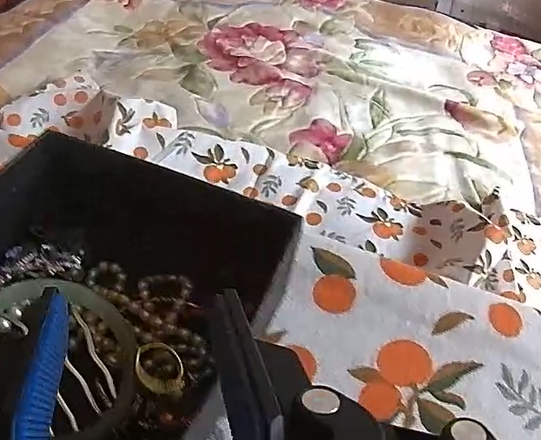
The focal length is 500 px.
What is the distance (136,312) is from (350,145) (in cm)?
62.8

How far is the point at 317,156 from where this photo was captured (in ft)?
2.460

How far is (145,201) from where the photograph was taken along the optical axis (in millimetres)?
209

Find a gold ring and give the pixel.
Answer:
(160, 370)

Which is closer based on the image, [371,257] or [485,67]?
[371,257]

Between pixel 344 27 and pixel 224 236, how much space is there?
3.367ft

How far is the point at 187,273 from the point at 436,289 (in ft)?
0.407

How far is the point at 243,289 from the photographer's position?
0.210 metres

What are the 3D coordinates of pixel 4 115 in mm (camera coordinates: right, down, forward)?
(-367, -145, 618)

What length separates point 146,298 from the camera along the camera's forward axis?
8.18 inches

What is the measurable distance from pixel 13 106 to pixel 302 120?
45.5cm

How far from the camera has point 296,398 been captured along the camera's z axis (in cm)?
8.6

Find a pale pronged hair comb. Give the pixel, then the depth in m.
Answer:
(88, 378), 0.180 m

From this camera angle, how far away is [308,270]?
245 millimetres

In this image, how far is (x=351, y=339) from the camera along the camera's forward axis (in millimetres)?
222

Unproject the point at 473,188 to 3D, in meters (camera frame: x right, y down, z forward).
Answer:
(0.322, -0.043, 0.743)

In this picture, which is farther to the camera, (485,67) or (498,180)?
(485,67)

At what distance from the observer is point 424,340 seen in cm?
22.5

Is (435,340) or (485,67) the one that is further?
(485,67)

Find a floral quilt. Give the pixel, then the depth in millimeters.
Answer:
(305,72), 938 millimeters
